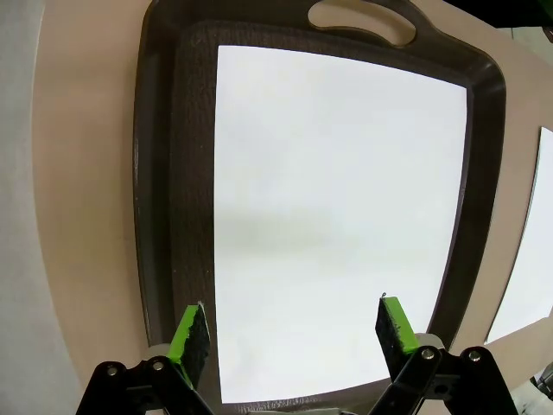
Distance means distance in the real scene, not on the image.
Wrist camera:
Question: how far is it pixel [285, 64] to pixel [73, 71]
Answer: ~5.7 inches.

Question: how far is it pixel [500, 280] to pixel [329, 180]
Answer: ~11.0 inches.

Question: how far is it pixel [46, 60] to pixel [334, 199]
Answer: ~9.2 inches.

Question: the depth at pixel [285, 64]?
Answer: ~7.5 inches.

Question: Can you tell how far pixel [500, 280] is from the camera?
Answer: ~12.2 inches.

Question: Quick sanity check: pixel [73, 71] more than 3 inches out from the camera?
Answer: Yes.

Question: Find the depth of pixel [334, 199].
Answer: ~8.8 inches.

